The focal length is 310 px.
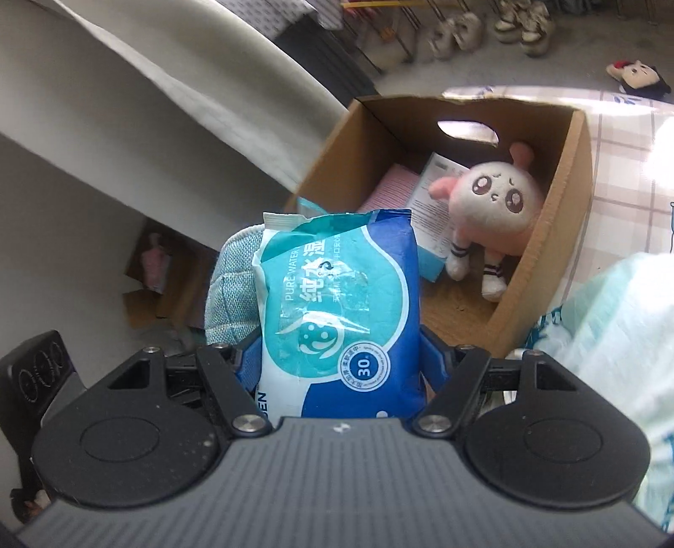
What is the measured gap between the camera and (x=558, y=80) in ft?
2.382

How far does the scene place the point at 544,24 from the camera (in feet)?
2.331

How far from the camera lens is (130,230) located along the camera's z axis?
109.4cm

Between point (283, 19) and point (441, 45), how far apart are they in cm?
68.8

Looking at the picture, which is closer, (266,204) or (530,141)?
(530,141)

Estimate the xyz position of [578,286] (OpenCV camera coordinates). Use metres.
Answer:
(0.228, 0.027, 0.241)

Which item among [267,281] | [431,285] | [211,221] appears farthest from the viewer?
[211,221]

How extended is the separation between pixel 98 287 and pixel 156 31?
1088mm

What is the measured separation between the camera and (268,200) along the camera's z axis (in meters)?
0.833

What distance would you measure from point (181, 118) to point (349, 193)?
0.477m

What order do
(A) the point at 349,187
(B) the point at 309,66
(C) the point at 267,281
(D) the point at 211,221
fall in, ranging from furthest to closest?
(B) the point at 309,66 → (D) the point at 211,221 → (A) the point at 349,187 → (C) the point at 267,281

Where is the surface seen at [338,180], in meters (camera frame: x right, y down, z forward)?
(-0.005, -0.103, 0.411)

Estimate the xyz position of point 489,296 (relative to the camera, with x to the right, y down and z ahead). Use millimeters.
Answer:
(139, 36, 274)

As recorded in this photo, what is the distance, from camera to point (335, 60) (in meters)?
0.928

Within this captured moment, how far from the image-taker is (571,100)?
0.995ft

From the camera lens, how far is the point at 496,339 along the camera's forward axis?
182 mm

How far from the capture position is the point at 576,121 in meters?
0.193

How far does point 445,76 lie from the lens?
104.7 cm

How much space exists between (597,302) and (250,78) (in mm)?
759

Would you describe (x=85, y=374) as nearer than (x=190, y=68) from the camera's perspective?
No

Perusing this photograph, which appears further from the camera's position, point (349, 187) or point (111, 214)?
point (111, 214)

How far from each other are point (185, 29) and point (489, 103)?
2.094ft

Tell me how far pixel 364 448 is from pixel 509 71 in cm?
123.0
